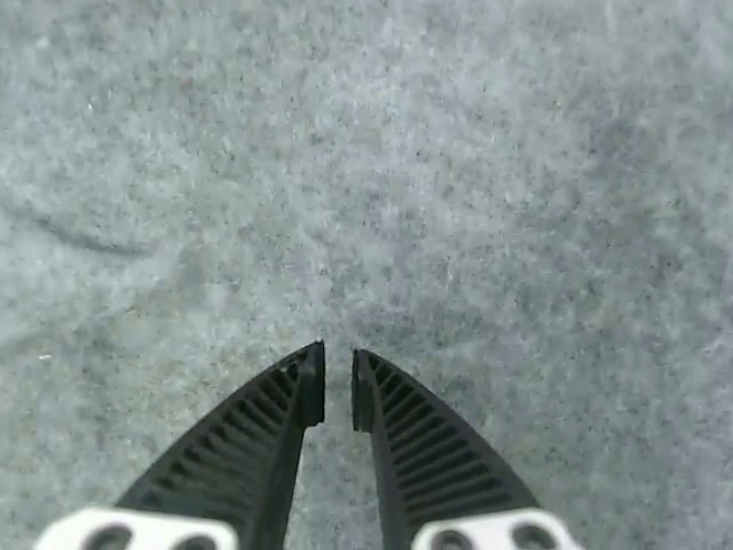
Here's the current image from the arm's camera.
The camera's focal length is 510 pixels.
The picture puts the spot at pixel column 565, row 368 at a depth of 15 cm.
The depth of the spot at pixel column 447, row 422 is 10 cm.
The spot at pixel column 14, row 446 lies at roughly 14 cm from the camera.
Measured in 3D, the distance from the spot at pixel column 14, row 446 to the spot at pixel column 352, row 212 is 11 cm.
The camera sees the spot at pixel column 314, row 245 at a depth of 15 cm.
